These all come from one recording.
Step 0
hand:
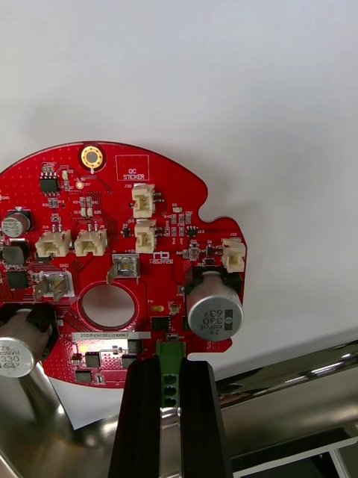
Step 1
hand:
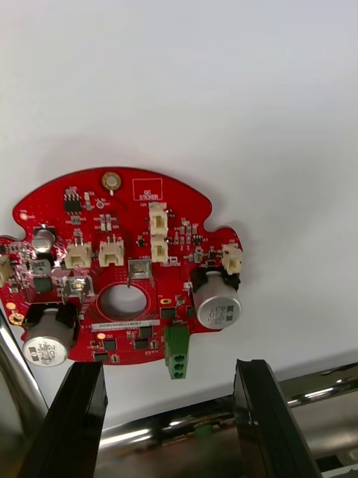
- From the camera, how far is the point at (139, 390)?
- 14.0 centimeters
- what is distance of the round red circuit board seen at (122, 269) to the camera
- 10.8 centimeters
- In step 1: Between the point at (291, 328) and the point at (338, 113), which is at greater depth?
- the point at (291, 328)
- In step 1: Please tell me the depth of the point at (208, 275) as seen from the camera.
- 10.7 centimeters
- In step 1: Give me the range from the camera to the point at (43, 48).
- 9.2 centimeters
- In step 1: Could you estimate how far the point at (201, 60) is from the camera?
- 9.8 centimeters
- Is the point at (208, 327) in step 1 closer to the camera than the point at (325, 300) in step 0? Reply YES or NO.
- YES
